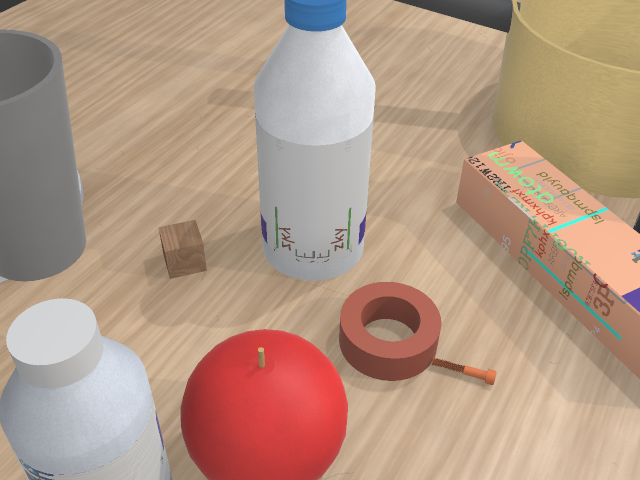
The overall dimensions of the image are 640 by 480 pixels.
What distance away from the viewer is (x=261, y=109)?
1.221ft

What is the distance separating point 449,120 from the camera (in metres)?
0.56

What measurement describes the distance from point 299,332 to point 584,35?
1.201 ft

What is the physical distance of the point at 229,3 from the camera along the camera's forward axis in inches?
28.06

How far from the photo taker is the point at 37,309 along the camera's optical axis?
0.26 m

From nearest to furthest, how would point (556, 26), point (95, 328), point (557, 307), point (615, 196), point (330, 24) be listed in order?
1. point (95, 328)
2. point (330, 24)
3. point (557, 307)
4. point (615, 196)
5. point (556, 26)

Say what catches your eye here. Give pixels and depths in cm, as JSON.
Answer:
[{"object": "bolt", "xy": [467, 370], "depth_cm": 38.1}]

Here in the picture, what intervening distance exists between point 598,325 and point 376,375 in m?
0.13

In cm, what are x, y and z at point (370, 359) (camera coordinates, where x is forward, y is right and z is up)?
(37.4, 2.6, -6.2)

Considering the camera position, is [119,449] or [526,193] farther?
[526,193]

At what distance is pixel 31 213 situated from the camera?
31.0 cm

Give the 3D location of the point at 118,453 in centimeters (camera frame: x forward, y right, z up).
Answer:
(26.8, -7.5, -7.9)

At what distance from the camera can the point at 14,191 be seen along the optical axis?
0.30m

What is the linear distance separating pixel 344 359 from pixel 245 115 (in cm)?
24.9

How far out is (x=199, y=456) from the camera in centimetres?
30.2

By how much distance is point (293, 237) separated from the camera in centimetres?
41.5

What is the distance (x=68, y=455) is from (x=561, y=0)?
1.618 feet
